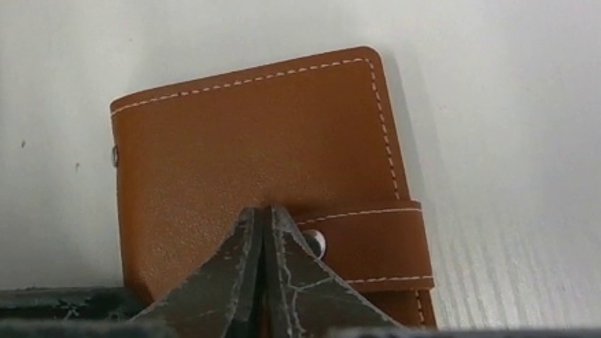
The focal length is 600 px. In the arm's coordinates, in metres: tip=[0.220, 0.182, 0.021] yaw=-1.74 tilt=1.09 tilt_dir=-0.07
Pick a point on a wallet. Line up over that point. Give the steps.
Wallet: pixel (269, 135)
Going straight down, the gripper lands at: (274, 222)
Gap right in the image ~ 0.000 m
Gap up in the image ~ 0.021 m
Image right, in the arm's axes = (cos(yaw), sin(yaw)) = (cos(-1.74), sin(-1.74)) = (-0.168, -0.986)
Image up, in the arm's axes = (-sin(yaw), cos(yaw)) = (0.986, -0.168)
Move = gap right * image right + gap up * image up = 0.000 * (-0.168, -0.986) + 0.021 * (0.986, -0.168) = (0.021, -0.004) m
Goal = tip + move = (0.220, 0.182) + (0.021, -0.004) = (0.241, 0.178) m
Length of the move = sqrt(0.021**2 + (-0.004)**2) = 0.021 m
Lined up before the move (within 0.02 m)? 0.021 >= 0.02, so no
